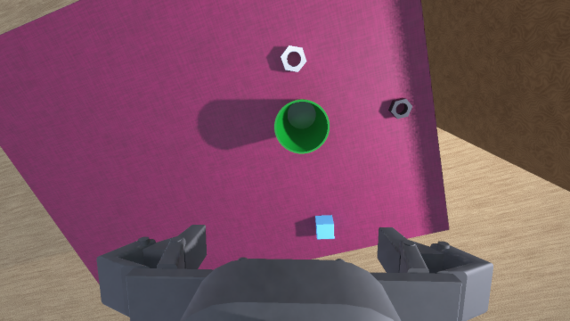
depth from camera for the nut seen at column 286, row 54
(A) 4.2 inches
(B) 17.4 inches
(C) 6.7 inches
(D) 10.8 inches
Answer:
B
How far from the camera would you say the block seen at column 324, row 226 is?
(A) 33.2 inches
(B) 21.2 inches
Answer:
B
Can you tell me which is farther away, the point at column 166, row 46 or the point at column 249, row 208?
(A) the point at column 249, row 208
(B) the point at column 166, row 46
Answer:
A
